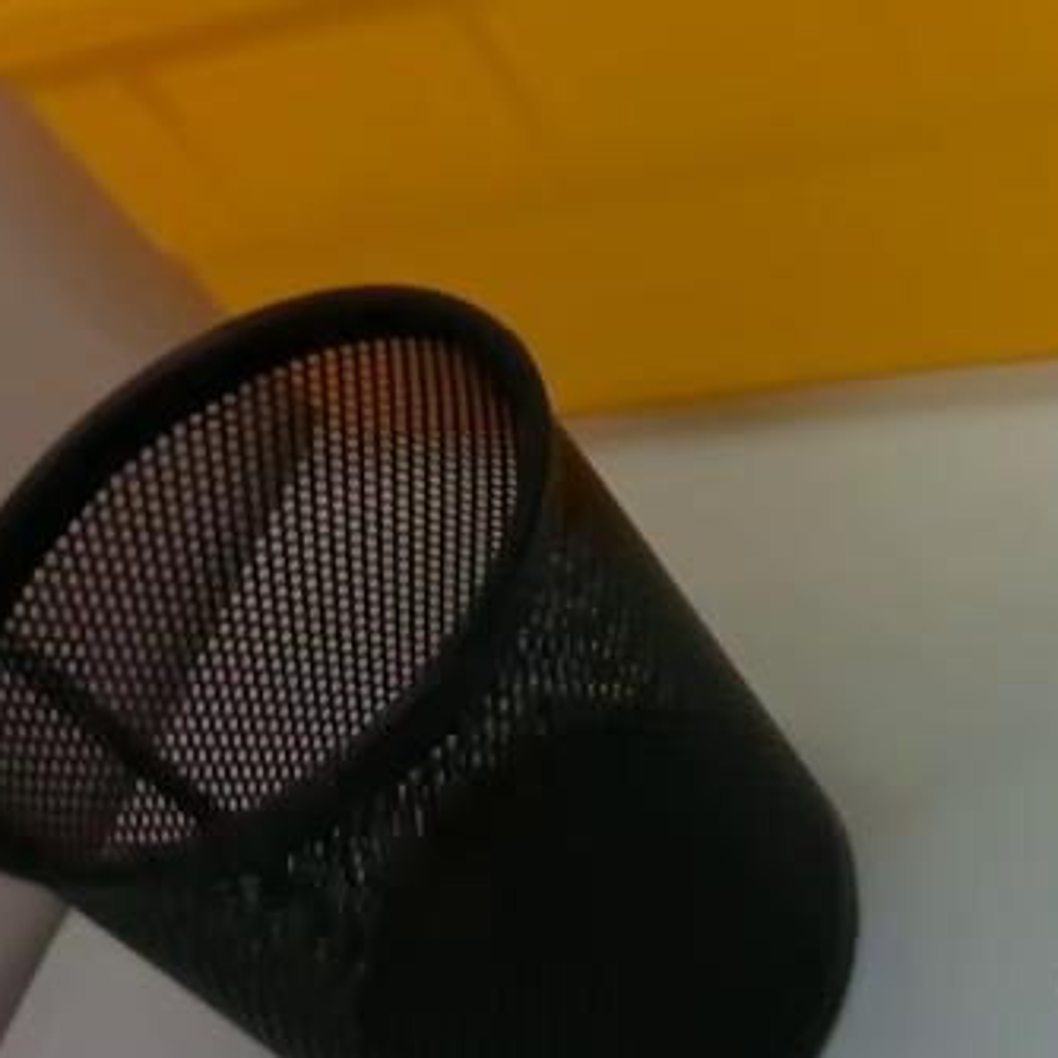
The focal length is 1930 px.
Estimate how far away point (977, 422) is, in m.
0.336
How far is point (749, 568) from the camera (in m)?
0.335
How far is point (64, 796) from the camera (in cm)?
24.2
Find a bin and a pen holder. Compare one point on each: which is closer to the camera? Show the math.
Bin: pixel (736, 68), depth ≈ 28.7 cm
Pen holder: pixel (384, 768), depth ≈ 19.8 cm
Comparison: 19.8 < 28.7
Answer: pen holder
